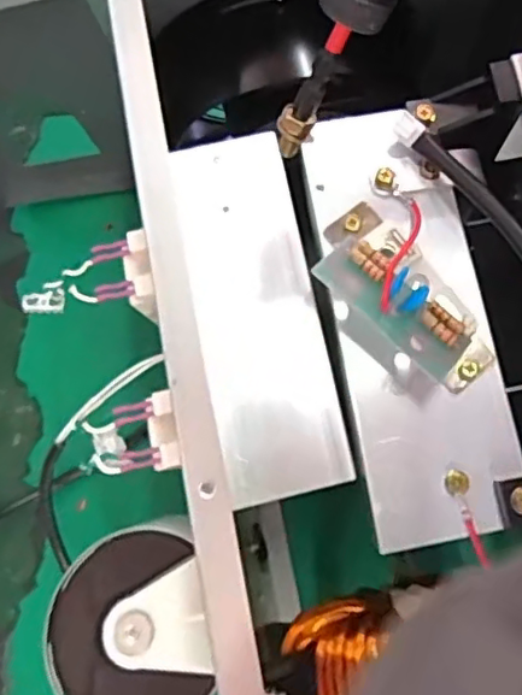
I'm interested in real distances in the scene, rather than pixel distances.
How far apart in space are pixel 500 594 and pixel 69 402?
0.411 meters

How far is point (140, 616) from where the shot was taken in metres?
0.325

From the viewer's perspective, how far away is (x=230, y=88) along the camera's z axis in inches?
15.24

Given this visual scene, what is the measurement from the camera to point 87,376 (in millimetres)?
520

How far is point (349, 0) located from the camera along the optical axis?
165 millimetres

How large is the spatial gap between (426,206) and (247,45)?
0.143 meters

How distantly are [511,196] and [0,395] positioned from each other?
0.370m

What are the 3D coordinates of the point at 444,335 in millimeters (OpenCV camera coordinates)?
(74, -6, 281)

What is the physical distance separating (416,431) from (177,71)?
9.43 inches

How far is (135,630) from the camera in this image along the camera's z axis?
323 millimetres

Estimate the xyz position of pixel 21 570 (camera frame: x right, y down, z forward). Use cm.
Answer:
(-15.1, 13.6, 50.8)

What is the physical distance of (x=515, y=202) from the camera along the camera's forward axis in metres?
0.436

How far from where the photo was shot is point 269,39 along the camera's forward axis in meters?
0.367

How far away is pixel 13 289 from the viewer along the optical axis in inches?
20.91

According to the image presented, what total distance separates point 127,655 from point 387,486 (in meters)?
0.125

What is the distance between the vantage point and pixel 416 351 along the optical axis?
280 millimetres

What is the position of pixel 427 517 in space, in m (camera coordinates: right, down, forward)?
(0.069, 0.066, 0.300)
